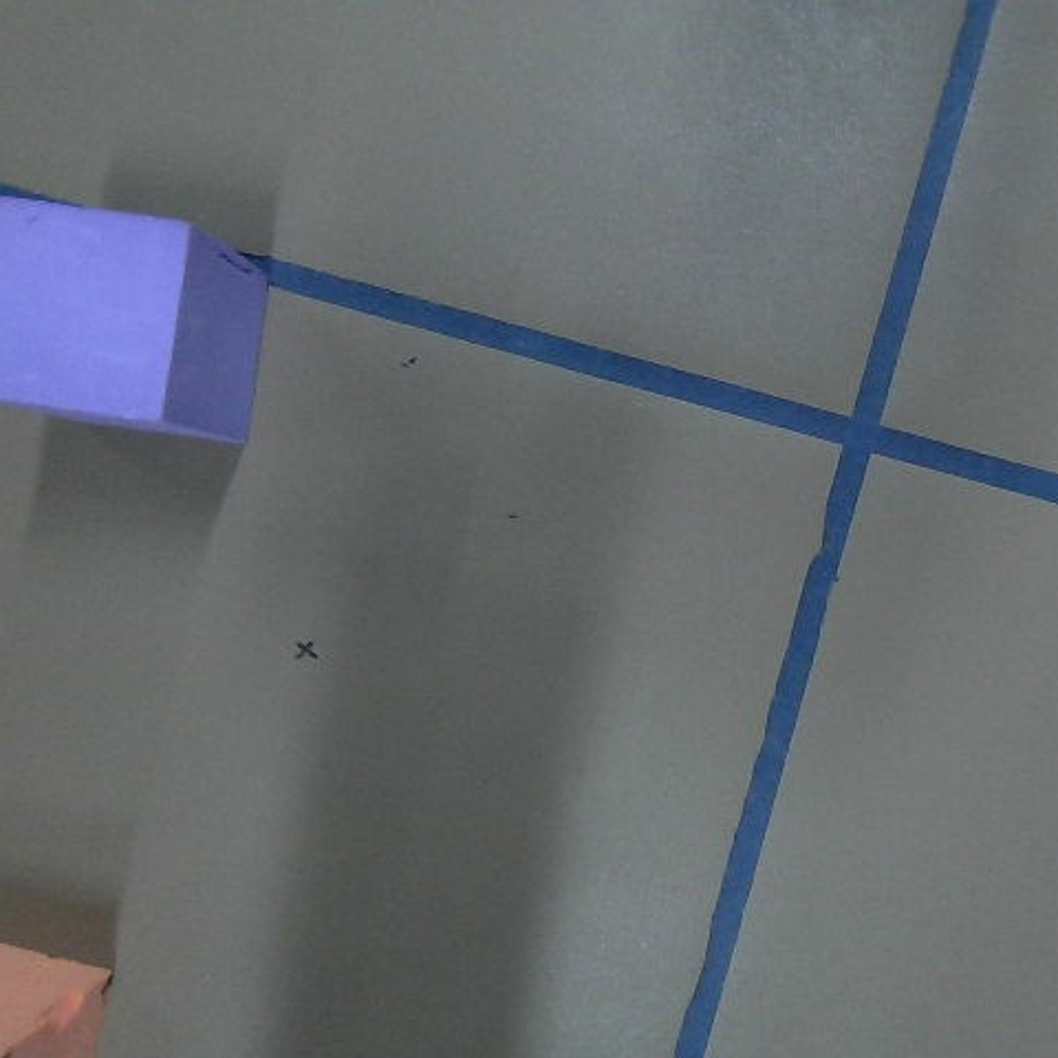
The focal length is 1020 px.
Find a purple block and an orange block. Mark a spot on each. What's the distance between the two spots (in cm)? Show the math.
Purple block: at (117, 318), depth: about 29.5 cm
Orange block: at (34, 1003), depth: about 31.9 cm
Gap in the image plane: about 21.5 cm
Depth gap = 31.9 - 29.5 = 2.4 cm
Straight-line distance = sqrt(gap in the image plane^2 + depth gap^2) = sqrt(21.5^2 + 2.4^2) = 21.6 cm
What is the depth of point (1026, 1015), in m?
0.355
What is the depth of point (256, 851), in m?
0.351
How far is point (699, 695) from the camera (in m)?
0.355
